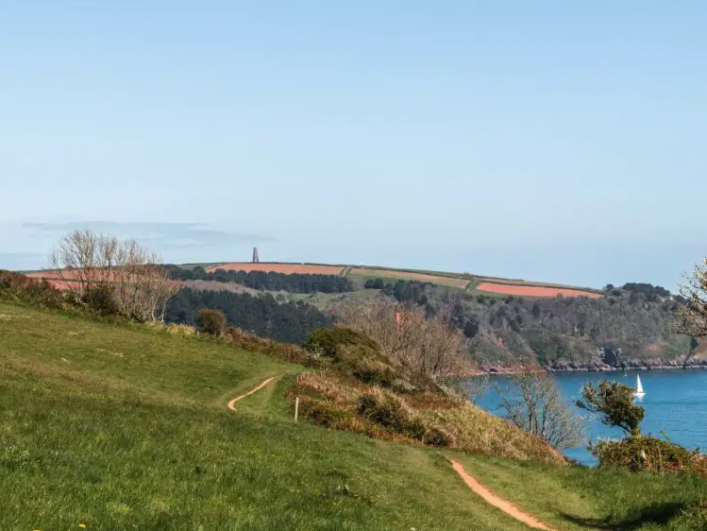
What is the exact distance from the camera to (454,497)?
1068 inches

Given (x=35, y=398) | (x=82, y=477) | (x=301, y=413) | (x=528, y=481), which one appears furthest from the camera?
(x=301, y=413)

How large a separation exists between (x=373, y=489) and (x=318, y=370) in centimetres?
4726

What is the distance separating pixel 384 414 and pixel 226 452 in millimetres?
31289

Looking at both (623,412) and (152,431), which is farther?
(623,412)

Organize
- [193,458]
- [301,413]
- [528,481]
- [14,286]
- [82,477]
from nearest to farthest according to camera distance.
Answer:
1. [82,477]
2. [193,458]
3. [528,481]
4. [301,413]
5. [14,286]

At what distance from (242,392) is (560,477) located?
82.3 ft

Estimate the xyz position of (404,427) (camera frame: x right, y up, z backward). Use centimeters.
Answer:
(334, -1058, -5128)

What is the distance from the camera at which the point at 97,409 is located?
26199 millimetres

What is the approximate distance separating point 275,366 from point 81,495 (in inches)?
2218

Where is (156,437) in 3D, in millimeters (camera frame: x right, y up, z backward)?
(-5377, -4710, -21703)

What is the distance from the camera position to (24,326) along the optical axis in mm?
53309

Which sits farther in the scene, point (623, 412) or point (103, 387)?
point (623, 412)

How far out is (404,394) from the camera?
66.7 meters

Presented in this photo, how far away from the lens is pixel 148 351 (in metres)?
58.1

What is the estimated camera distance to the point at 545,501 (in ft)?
99.5

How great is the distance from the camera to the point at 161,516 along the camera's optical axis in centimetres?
1339

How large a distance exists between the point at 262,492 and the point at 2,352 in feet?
99.4

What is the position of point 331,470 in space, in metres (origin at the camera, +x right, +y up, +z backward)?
(-0.65, -6.15, -23.68)

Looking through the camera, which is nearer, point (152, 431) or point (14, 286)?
point (152, 431)

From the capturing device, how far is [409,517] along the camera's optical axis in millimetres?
18853

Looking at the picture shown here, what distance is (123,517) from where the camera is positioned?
502 inches

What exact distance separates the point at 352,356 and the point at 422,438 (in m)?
24.6
